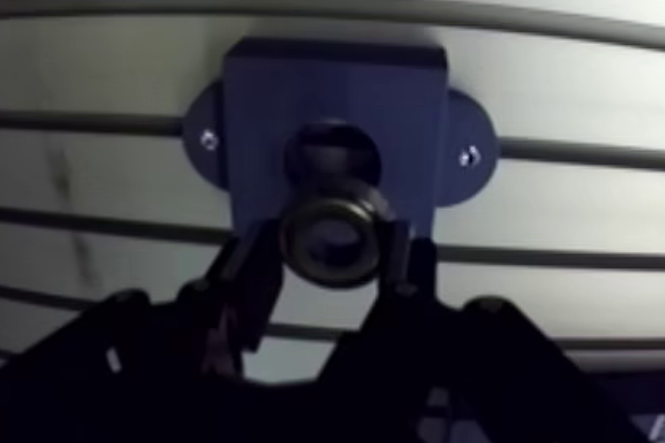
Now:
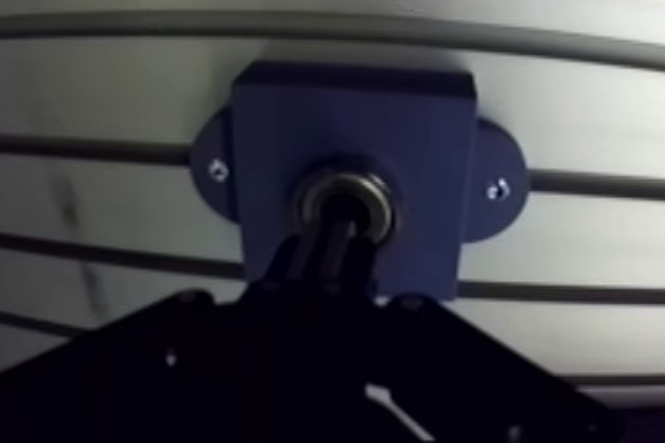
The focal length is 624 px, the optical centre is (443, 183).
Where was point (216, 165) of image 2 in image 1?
[206, 135]
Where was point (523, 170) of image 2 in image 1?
[493, 138]
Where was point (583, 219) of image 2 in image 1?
[549, 185]
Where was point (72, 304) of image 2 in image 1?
[62, 275]
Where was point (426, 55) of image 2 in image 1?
[402, 31]
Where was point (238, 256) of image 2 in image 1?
[228, 223]
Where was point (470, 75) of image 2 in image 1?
[442, 49]
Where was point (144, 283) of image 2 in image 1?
[135, 252]
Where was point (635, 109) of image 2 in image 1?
[596, 81]
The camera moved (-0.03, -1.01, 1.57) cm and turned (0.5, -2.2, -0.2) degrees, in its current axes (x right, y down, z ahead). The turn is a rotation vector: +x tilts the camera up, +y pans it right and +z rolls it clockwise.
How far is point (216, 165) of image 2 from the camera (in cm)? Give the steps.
Match in image 1: (206, 135)
Lens distortion: too large to triangulate
Estimated depth ≈ 20.9 cm
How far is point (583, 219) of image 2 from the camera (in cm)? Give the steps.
Match in image 1: (549, 185)
Lens distortion: small
With the camera's turn undone = (549, 185) rotated by (-0.5, 2.2, 0.2) degrees = (574, 191)
Disparity in y = 191 − 219 = -28 px
Pixels from centre = 191 − 183 = 8 px
Depth = (focal length × move down − pixels from centre × move ahead) / disparity = (624 × (-1.01) − 8 × 1.57) / (-28) = (-630.24 − 12.56) / (-28) = -642.8 / (-28) = 23.0 cm
